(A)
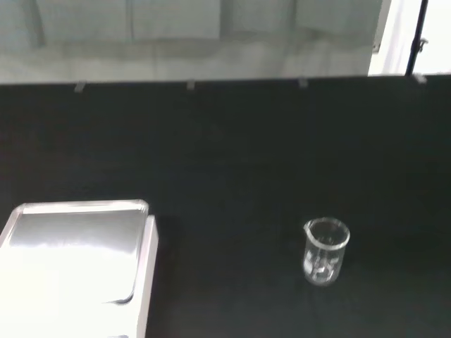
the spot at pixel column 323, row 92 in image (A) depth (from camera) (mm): 1016
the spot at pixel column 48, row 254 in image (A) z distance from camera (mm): 562
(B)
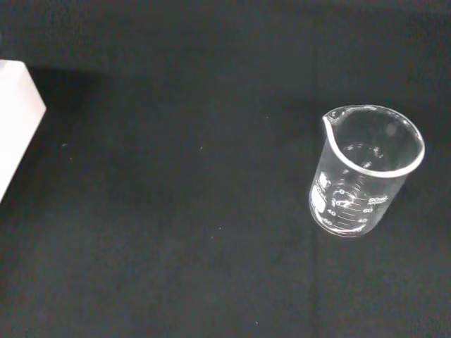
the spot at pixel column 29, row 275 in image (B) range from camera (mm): 277
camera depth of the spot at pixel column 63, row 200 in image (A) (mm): 731
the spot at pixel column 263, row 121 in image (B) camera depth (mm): 363
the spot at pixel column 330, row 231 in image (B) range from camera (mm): 300
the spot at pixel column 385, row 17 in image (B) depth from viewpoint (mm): 454
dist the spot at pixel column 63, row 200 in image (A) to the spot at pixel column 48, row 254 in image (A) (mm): 184
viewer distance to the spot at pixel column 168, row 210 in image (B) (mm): 308
